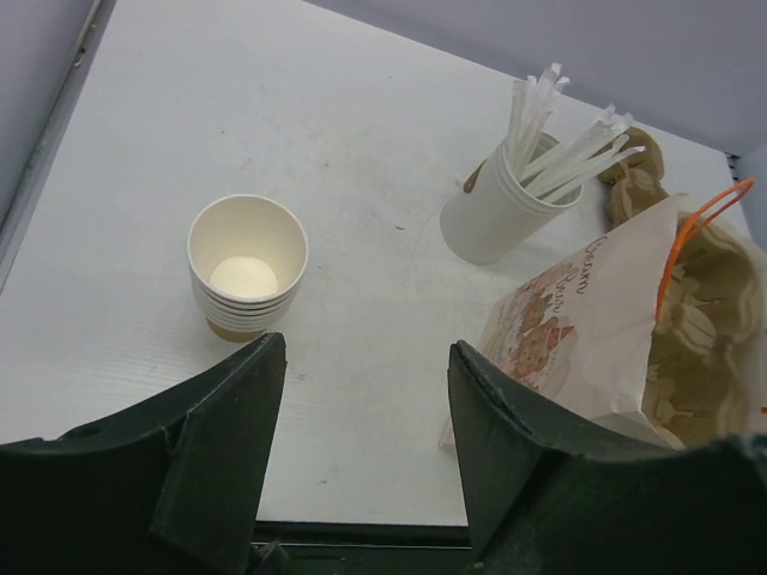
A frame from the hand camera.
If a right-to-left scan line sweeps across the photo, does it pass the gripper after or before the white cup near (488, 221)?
after
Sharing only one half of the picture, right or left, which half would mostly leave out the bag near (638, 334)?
left
